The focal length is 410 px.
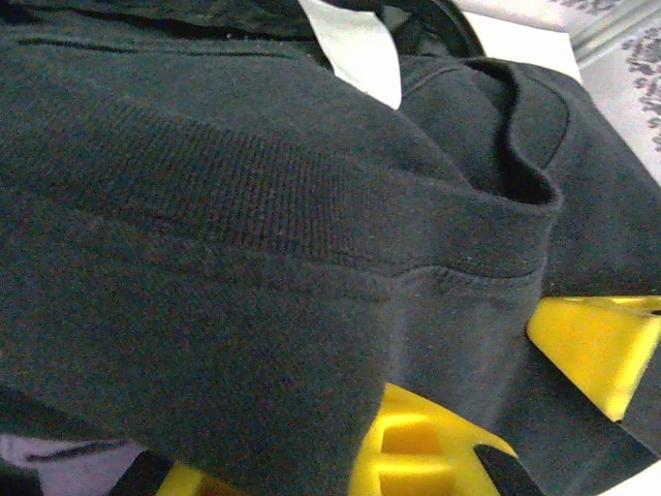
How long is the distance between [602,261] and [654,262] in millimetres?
19

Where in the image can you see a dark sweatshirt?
[227, 259]

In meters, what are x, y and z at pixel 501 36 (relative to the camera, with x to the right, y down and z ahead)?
(0.222, -0.268, 0.501)

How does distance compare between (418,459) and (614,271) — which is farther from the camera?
(614,271)

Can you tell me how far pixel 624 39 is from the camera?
22.37 inches

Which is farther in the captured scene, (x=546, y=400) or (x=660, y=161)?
(x=660, y=161)

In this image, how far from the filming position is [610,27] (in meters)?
0.566

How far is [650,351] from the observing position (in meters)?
0.115

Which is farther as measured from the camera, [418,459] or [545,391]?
[545,391]

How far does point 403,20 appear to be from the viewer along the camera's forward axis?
29.8 centimetres

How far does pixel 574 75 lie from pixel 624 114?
0.310 feet

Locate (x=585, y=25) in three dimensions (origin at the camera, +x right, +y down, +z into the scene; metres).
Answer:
(0.374, -0.323, 0.574)

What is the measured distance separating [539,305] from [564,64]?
0.568 metres

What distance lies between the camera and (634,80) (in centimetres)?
56.4

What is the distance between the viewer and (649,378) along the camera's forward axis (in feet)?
0.383

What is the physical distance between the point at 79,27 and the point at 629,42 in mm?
682

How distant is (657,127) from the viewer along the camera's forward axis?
549 mm

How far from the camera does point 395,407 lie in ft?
0.247
